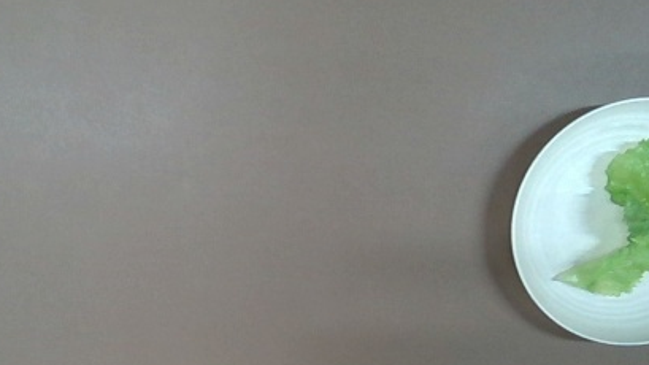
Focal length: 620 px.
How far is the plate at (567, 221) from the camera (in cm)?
56.9
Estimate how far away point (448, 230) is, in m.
0.592
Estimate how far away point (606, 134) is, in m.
0.560
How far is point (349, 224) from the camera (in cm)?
59.6
